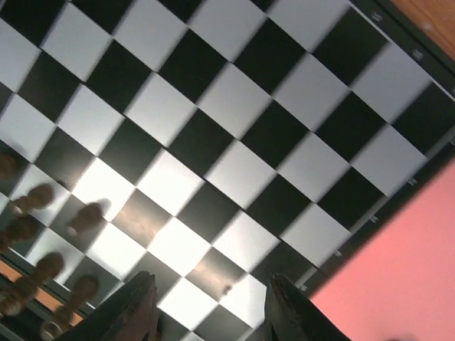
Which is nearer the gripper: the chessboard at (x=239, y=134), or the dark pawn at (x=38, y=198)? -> the chessboard
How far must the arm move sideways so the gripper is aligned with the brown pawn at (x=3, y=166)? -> 0.134 m to the left
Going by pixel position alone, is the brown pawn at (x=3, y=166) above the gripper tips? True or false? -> true
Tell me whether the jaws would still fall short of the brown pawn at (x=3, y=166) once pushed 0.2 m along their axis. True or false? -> false
